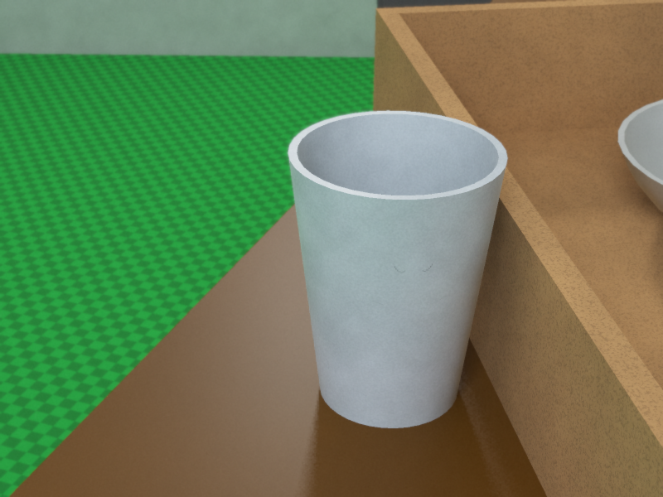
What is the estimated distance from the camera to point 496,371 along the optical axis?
452mm

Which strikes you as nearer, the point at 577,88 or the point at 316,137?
the point at 316,137

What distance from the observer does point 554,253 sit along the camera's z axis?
395 millimetres

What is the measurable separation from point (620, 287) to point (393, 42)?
17.1cm

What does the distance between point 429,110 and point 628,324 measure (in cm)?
12.7

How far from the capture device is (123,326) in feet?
6.013

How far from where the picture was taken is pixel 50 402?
1.657 m

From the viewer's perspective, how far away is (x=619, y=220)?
0.575 m

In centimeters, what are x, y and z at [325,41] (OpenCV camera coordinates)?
(-1.5, -50.6, 291.4)

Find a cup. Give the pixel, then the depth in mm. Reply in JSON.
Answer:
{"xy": [394, 256], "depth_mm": 390}

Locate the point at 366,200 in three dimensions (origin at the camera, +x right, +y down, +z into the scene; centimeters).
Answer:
(1.1, -1.5, 37.9)

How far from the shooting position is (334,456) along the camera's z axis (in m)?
0.419

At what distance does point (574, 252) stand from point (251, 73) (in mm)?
2335

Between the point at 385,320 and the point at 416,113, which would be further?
the point at 416,113

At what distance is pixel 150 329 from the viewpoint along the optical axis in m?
1.827

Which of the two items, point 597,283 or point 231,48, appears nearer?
point 597,283

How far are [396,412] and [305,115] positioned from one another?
2.194 meters

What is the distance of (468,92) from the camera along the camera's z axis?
0.653 m
